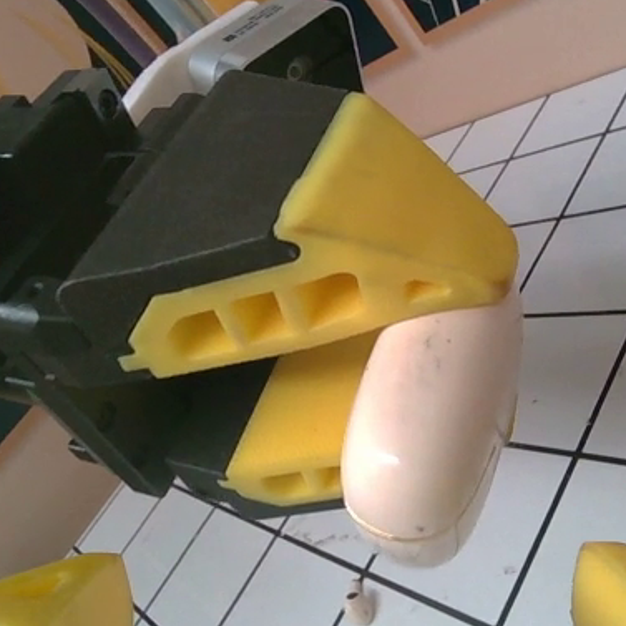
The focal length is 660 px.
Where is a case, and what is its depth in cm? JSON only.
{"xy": [444, 434], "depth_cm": 9.6}
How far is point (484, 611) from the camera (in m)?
0.318
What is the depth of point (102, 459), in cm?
14.7
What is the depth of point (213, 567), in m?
0.494
